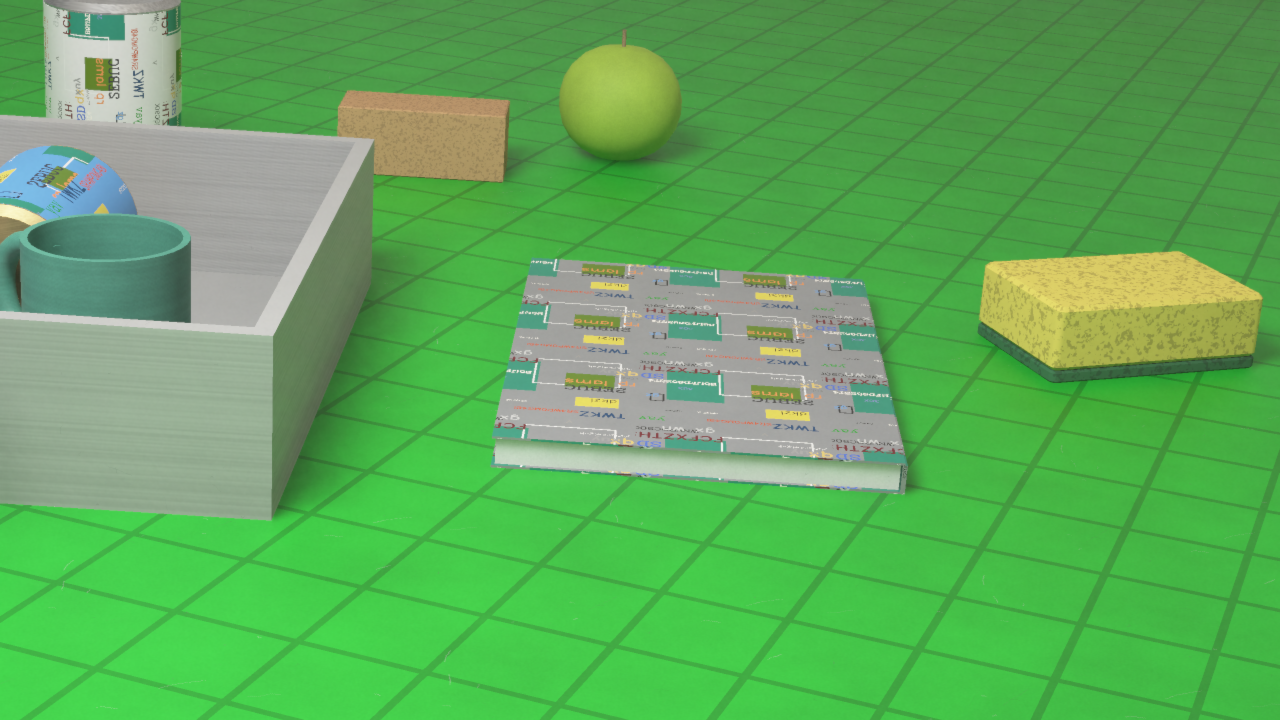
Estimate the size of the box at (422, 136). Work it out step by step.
Physical span ≈ 10.0 cm
Edges: (338, 131), (507, 141)
Span in pixels = √((507 - 338)² + (141 - 131)²) = 169 px
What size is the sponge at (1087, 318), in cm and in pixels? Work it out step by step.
Physical span ≈ 13.6 cm
Edges: (978, 324), (1260, 309)
Span in pixels = √((1260 - 978)² + (324 - 309)²) = 282 px
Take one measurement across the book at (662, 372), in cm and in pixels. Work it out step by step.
Physical span ≈ 17.0 cm
Edges: (508, 362), (888, 387)
Span in pixels = √((888 - 508)² + (387 - 362)²) = 381 px
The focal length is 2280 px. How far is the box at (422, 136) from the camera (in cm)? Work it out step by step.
Depth = focal length · physical span / span in pixels = 2280 · 10.0 / 169 = 134.9 cm
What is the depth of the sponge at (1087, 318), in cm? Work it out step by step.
Depth = focal length · physical span / span in pixels = 2280 · 13.6 / 282 = 110.0 cm
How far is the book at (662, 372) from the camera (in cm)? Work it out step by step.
Depth = focal length · physical span / span in pixels = 2280 · 17.0 / 381 = 101.7 cm
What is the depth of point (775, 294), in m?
1.14
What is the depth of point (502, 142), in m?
1.34
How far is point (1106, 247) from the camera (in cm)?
130.2
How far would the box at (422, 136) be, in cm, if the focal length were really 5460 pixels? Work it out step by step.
Depth = focal length · physical span / span in pixels = 5460 · 10.0 / 169 = 323.1 cm
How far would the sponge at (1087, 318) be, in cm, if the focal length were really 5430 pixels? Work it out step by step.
Depth = focal length · physical span / span in pixels = 5430 · 13.6 / 282 = 261.9 cm
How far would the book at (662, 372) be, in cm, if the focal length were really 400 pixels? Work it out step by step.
Depth = focal length · physical span / span in pixels = 400 · 17.0 / 381 = 17.8 cm
